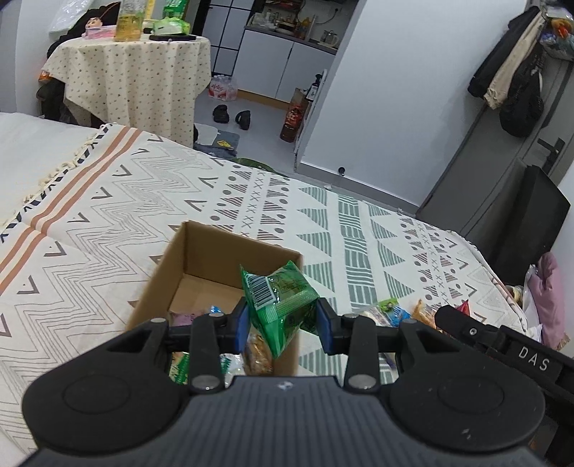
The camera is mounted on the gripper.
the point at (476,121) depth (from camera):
120 cm
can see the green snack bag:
yes
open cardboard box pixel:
(201,248)
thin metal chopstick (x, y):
no thin metal chopstick in this image
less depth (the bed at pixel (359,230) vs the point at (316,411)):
the point at (316,411)
